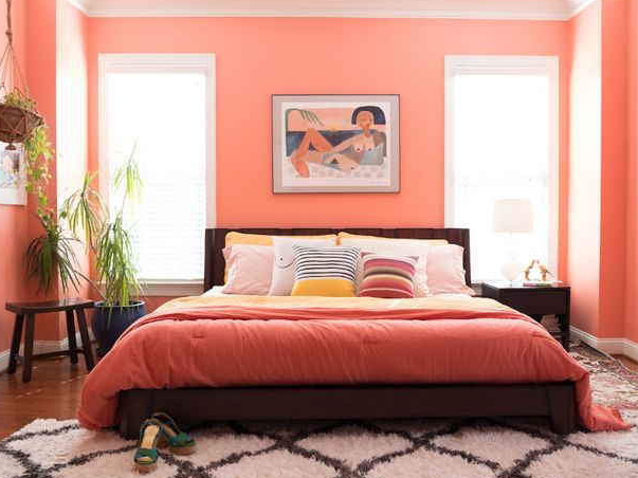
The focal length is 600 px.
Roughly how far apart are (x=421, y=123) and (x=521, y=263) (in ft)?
4.77

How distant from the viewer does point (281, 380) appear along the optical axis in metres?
2.80

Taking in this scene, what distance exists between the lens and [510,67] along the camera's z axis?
5.07 m

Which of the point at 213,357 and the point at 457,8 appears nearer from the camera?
the point at 213,357

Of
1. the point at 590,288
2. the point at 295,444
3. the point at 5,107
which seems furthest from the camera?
the point at 590,288

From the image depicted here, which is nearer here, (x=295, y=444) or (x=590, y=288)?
(x=295, y=444)

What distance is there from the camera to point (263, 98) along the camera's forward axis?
16.7 feet

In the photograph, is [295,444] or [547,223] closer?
[295,444]

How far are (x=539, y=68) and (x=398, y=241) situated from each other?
2.03m

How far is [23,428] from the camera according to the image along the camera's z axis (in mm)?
3017

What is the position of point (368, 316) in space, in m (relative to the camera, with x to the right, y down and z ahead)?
(0.26, 0.40, 3.05)

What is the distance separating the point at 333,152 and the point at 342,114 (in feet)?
1.08

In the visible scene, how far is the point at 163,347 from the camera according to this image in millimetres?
2795

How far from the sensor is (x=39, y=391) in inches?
148

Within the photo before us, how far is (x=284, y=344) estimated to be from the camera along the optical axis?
2.80 m

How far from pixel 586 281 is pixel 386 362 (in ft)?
8.93

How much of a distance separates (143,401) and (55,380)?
1562 millimetres

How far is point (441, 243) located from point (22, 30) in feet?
11.9

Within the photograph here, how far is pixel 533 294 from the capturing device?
456 cm

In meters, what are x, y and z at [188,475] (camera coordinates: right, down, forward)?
(-0.52, 0.95, 2.43)

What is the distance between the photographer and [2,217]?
4271mm

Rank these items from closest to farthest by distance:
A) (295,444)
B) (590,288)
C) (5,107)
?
(295,444) < (5,107) < (590,288)

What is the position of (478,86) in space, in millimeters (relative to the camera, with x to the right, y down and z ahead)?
(1388, -1327, 5115)
